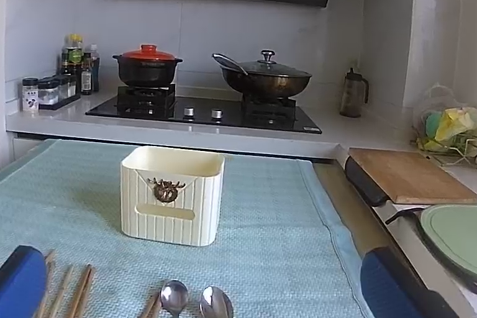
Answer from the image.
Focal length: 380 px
Distance to the camera of the red-lidded black pot located at 147,65, compared with the wooden board located at 410,177: farther.
The wooden board located at 410,177, when compared with the box located at 171,188 in the photo, sits on the right.
To place the red-lidded black pot located at 147,65 at the wooden board located at 410,177, the robot would have to move it horizontally to the right in the image.
the depth move for the red-lidded black pot located at 147,65 to reach the box located at 171,188, relative to the camera, is closer
The answer for where the box located at 171,188 is vertically in the image relative to the red-lidded black pot located at 147,65 is down.
